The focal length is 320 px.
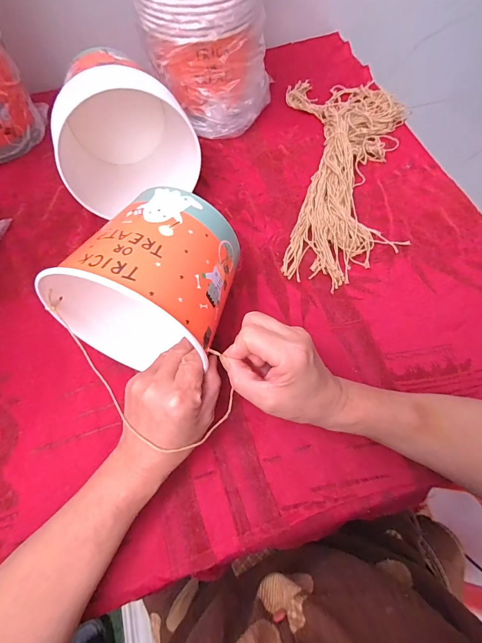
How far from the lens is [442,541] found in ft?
1.96

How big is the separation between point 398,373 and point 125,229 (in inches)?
12.49

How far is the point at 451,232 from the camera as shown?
1.444 ft

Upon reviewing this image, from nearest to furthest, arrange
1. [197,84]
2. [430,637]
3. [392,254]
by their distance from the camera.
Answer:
[430,637] < [392,254] < [197,84]

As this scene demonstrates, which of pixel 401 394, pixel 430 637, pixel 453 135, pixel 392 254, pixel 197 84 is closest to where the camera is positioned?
pixel 430 637

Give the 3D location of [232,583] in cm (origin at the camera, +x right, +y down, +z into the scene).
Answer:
(-0.9, 27.5, 33.7)

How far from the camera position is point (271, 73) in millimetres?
609

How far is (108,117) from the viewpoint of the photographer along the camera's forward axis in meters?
0.45

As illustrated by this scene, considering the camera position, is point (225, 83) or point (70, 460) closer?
point (70, 460)

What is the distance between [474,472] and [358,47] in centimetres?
184.3

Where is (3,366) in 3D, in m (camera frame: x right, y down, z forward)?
(-0.277, 0.053, 0.375)

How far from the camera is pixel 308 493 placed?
1.010 feet

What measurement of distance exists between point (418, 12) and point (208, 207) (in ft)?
5.28

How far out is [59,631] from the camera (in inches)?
9.34

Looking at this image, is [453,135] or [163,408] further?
[453,135]

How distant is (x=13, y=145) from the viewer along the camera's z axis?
516 millimetres

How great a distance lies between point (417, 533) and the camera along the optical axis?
48.7cm

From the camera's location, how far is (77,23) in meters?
0.58

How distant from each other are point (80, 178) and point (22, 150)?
150mm

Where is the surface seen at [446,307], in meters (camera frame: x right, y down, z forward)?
(0.249, -0.017, 0.390)

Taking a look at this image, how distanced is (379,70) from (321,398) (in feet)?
5.91

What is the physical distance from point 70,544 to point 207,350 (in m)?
0.18

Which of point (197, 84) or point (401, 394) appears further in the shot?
point (197, 84)
